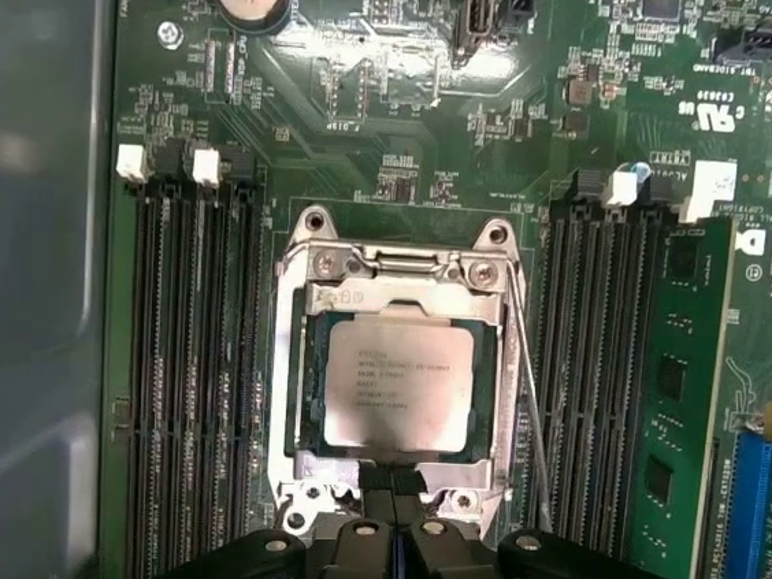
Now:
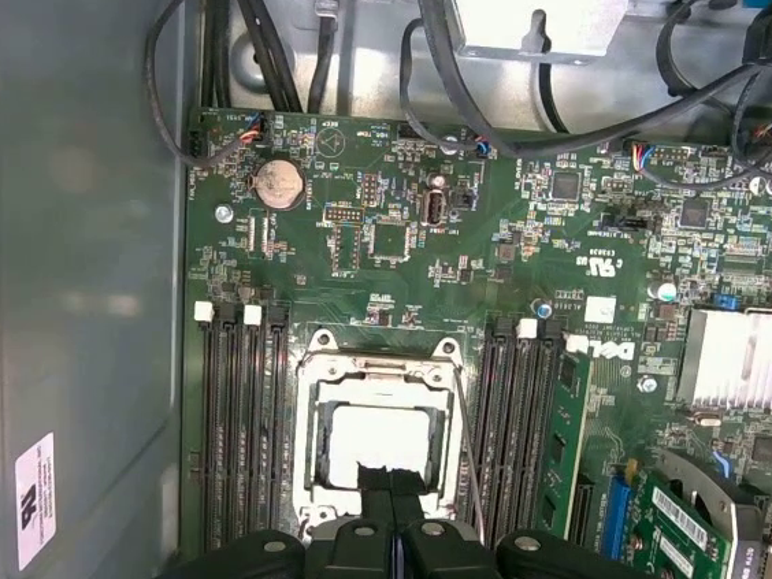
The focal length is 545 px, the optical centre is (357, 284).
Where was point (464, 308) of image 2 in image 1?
[520, 177]
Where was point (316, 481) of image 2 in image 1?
[303, 442]
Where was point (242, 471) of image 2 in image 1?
[193, 427]
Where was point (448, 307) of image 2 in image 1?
[496, 175]
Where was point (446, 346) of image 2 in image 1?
[495, 234]
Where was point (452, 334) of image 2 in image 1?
[503, 215]
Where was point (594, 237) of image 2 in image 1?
[704, 74]
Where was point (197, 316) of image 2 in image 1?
[122, 168]
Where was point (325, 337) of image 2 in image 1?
[316, 219]
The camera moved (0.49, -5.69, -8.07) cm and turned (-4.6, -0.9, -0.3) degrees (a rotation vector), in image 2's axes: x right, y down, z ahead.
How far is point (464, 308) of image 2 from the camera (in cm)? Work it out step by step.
Match in image 1: (520, 177)
Lens distortion: small
Without the rotation = (520, 177) rotated by (4.6, 0.9, 0.3) degrees = (533, 131)
Shift in y = 131 - 308 = -177 px
Pixels from centre = 131 - 284 = -153 px
Depth = (focal length * move down - pixels from centre * move ahead) / shift = (545 * (-5.69) - (-153) * (-8.07)) / (-177) = (-3101.05 - 1234.71) / (-177) = -4335.76 / (-177) = 24.5 cm
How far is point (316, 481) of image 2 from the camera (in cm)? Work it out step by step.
Match in image 1: (303, 442)
Lens distortion: small
Without the rotation = (303, 442) rotated by (4.6, 0.9, 0.3) degrees = (312, 395)
Shift in y = 395 - 481 = -86 px
Pixels from centre = 395 - 284 = 111 px
Depth = (focal length * move down - pixels from centre * move ahead) / shift = (545 * (-5.69) - 111 * (-8.07)) / (-86) = (-3101.05 - (-895.77)) / (-86) = -2205.28 / (-86) = 25.6 cm
